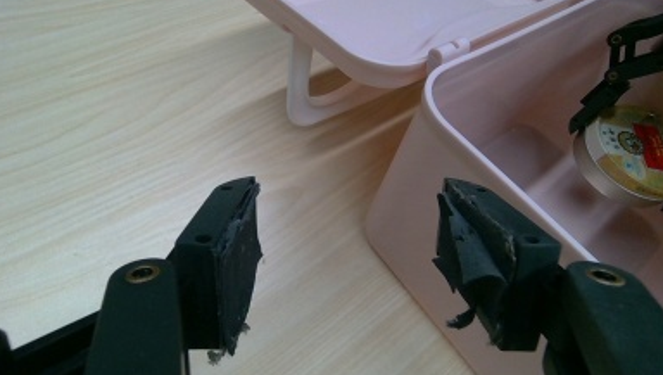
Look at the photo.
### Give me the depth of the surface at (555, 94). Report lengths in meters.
0.307 meters.

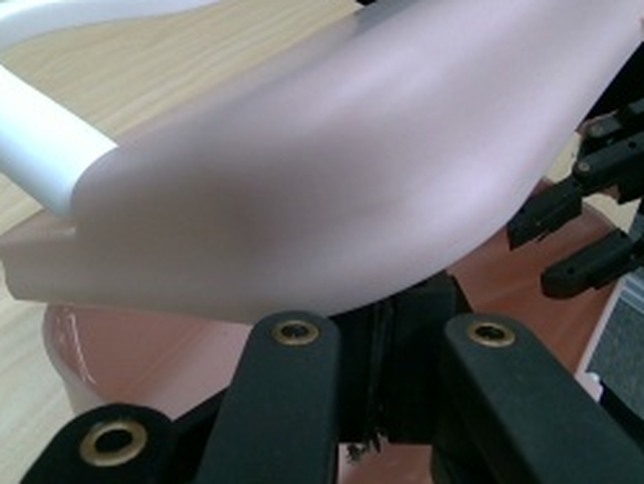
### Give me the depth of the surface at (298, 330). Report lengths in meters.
0.078 meters.

